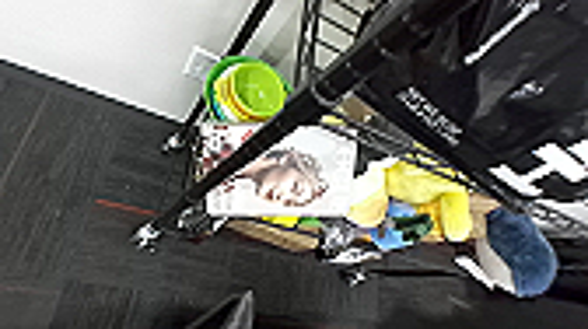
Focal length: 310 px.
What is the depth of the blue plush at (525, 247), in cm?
79.4
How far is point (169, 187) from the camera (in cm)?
114.7
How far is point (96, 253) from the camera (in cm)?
98.0
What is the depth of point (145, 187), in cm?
110.6
